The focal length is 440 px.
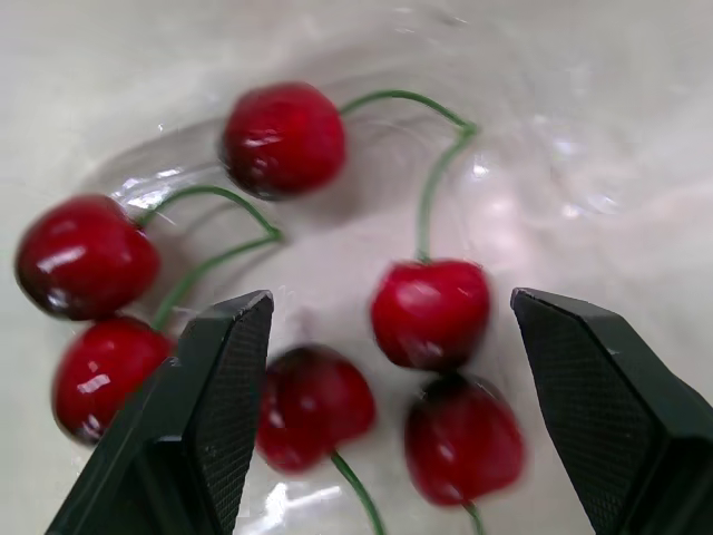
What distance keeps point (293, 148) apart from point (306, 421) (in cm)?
6.4

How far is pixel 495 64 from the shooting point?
127 millimetres

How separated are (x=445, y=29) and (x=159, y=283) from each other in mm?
111

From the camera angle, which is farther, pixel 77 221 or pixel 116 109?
pixel 116 109

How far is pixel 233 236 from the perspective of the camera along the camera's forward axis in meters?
0.126

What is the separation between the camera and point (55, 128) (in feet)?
0.422

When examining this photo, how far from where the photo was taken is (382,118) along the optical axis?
0.127 metres

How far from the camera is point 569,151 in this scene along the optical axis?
0.127m

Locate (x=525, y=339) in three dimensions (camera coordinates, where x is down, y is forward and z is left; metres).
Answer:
(0.017, 0.103, -0.040)

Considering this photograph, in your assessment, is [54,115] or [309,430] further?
[54,115]

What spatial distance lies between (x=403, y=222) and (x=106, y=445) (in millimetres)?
91

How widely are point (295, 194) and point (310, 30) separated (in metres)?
0.055

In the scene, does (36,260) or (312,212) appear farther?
(312,212)

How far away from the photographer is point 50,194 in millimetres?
128

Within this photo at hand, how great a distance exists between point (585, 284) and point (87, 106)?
156 millimetres

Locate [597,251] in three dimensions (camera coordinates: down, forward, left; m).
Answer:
(-0.005, 0.126, -0.070)

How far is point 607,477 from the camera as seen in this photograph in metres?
0.068

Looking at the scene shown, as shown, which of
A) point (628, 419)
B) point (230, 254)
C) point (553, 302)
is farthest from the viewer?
point (230, 254)

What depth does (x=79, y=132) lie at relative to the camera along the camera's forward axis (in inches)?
5.06

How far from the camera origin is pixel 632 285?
0.413 ft

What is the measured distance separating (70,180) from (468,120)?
119 millimetres

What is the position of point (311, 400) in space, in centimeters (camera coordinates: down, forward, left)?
(3.1, 10.3, 1.1)

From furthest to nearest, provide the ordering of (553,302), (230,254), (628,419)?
(230,254) > (553,302) > (628,419)
